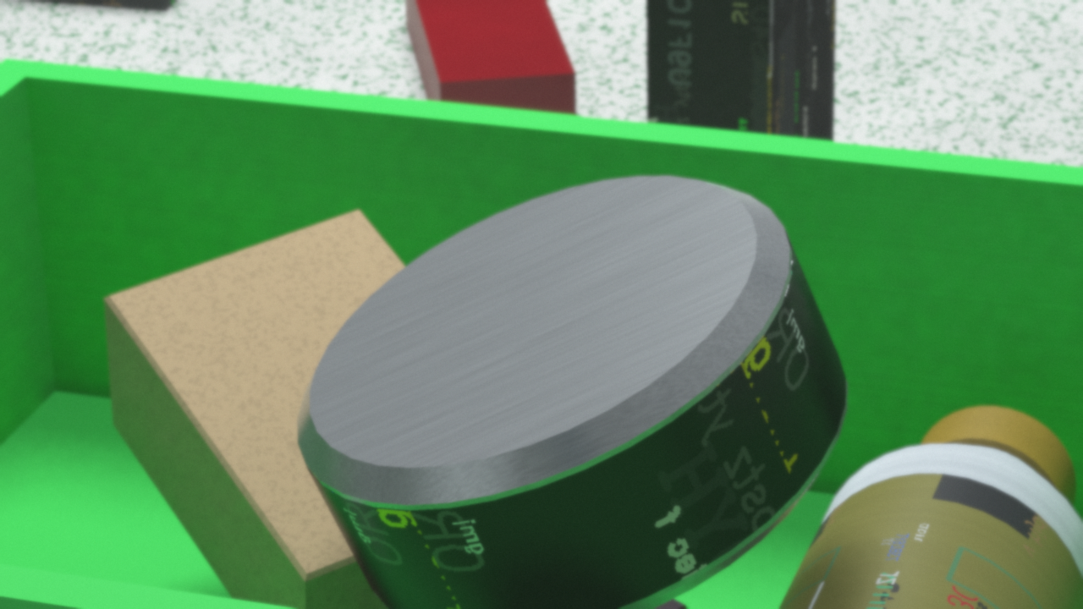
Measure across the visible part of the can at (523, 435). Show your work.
Physical span: about 8.3 cm
Edge pixels: (338, 526), (812, 295)
Span in pixels = sqrt((812 - 338)^2 + (526 - 295)^2) = 527 px
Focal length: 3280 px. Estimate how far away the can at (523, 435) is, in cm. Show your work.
Depth = focal length * physical span / span in pixels = 3280 * 8.3 / 527 = 51.7 cm
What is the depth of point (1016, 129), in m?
0.829
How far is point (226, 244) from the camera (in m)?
0.671
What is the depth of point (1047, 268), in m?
0.617
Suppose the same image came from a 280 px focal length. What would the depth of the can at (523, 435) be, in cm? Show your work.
Depth = focal length * physical span / span in pixels = 280 * 8.3 / 527 = 4.4 cm
